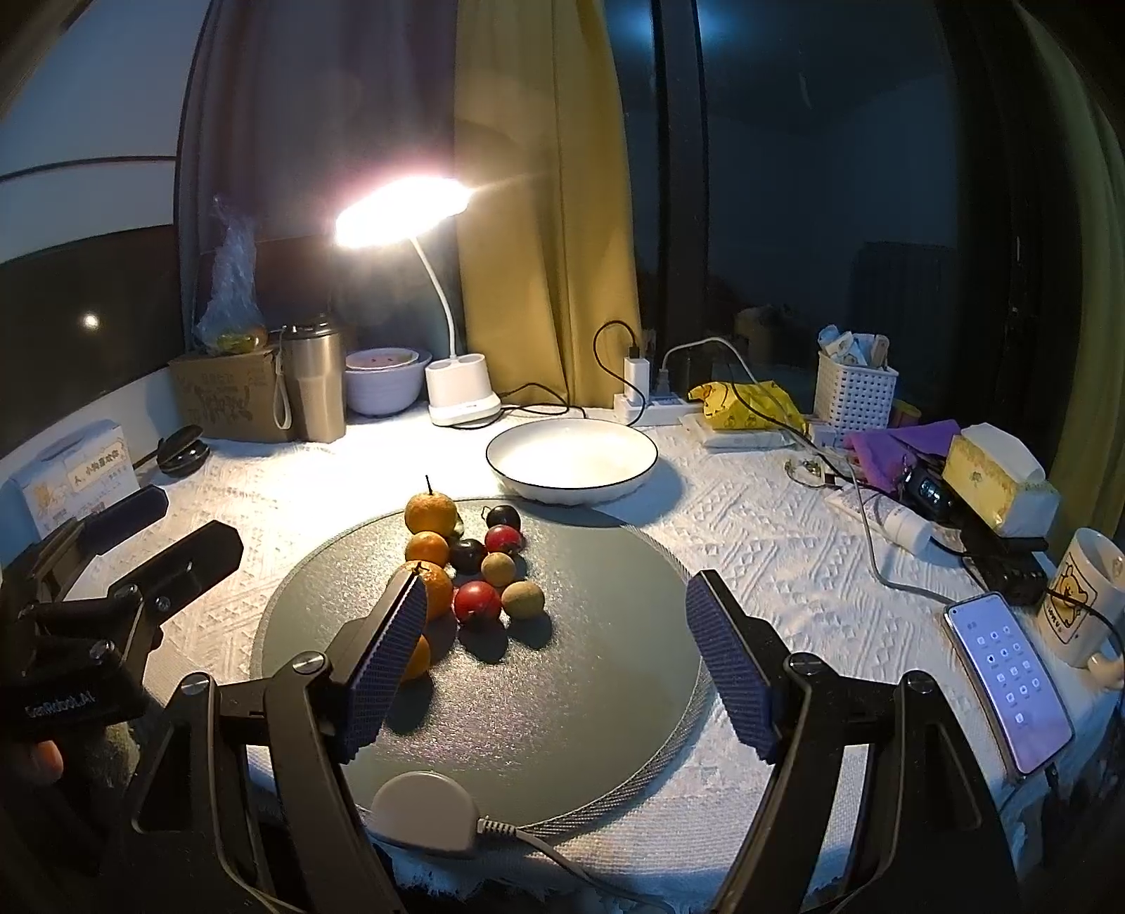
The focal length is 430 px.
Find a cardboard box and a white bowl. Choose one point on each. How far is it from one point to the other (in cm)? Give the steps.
Cardboard box: pixel (224, 394), depth ≈ 49.0 cm
White bowl: pixel (556, 461), depth ≈ 47.8 cm
Difference in the image plane ≈ 49.3 cm
Depth difference = 49.0 - 47.8 = 1.2 cm
Straight-line distance = sqrt(difference in the image plane^2 + depth difference^2) = sqrt(49.3^2 + 1.2^2) = 49.3 cm
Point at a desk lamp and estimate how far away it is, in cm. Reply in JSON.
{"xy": [408, 207], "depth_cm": 41.4}
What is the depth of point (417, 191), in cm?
39.9
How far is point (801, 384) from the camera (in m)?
0.67
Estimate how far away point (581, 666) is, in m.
0.23
